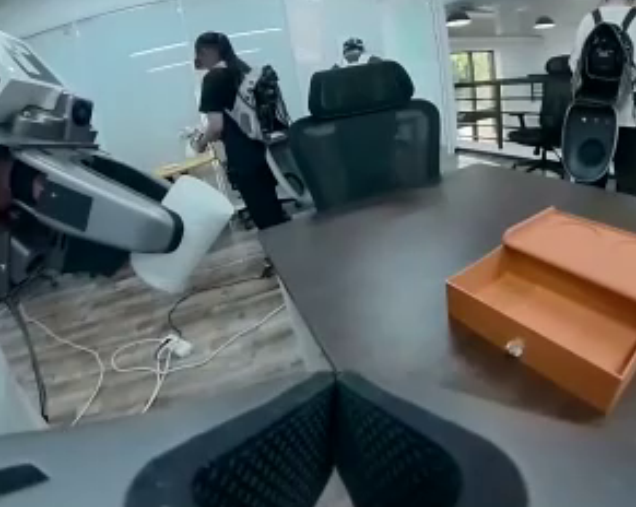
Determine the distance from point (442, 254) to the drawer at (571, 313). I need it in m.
Estimated: 0.266 metres.
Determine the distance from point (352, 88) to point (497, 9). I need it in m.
Estimated: 4.633 metres.
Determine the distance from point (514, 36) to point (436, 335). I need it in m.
Estimated: 5.395 metres.
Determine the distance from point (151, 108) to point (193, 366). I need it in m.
Estimated: 2.662 metres.
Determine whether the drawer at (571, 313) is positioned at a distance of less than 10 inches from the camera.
no
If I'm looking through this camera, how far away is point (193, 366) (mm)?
1600 millimetres.
